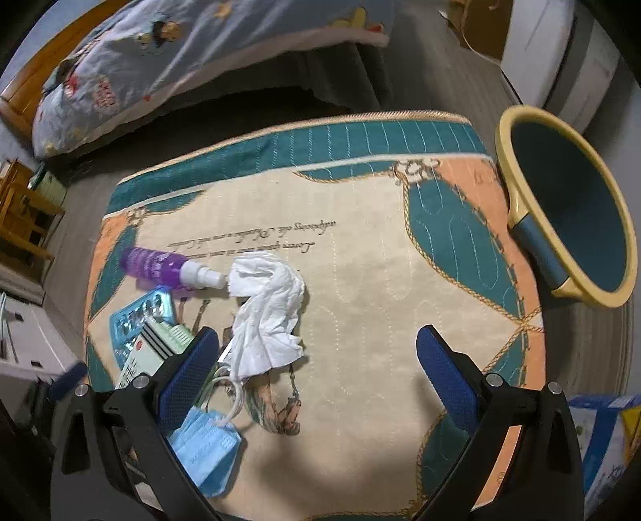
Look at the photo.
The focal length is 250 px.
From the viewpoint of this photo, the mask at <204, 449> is 130mm away.
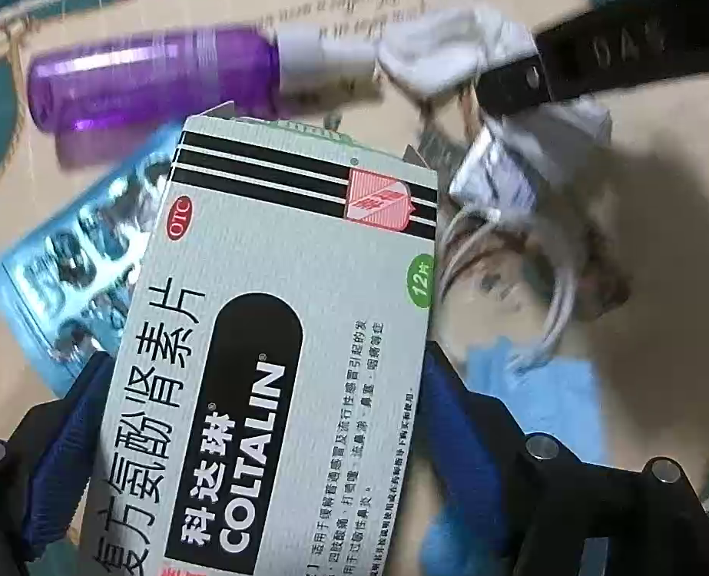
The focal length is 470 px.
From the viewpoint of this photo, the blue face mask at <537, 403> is 126mm away.
